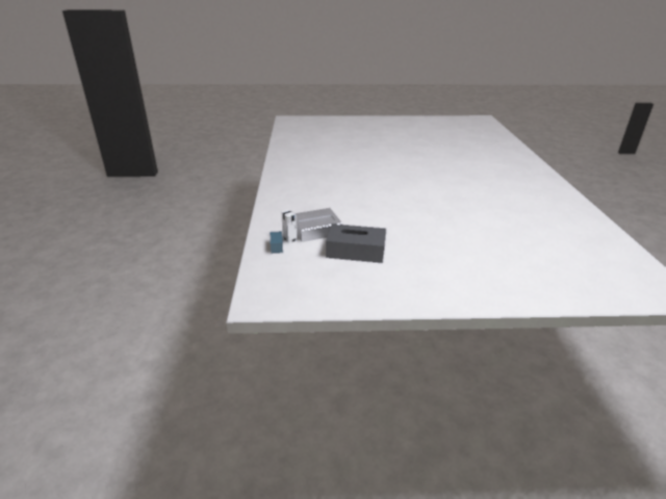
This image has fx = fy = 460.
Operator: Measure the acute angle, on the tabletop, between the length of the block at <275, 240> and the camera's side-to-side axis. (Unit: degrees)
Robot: 82
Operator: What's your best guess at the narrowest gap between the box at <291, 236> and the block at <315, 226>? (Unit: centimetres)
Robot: 0.9
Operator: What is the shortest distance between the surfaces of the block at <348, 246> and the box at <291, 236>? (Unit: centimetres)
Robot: 7.9
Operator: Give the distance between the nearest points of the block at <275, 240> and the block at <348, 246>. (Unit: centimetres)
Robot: 9.6
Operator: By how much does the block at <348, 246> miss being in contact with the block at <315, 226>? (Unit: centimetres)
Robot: 1.3
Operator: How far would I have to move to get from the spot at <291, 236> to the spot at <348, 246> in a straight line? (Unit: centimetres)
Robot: 14.7
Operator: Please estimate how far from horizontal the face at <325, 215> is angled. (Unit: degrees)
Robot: 3
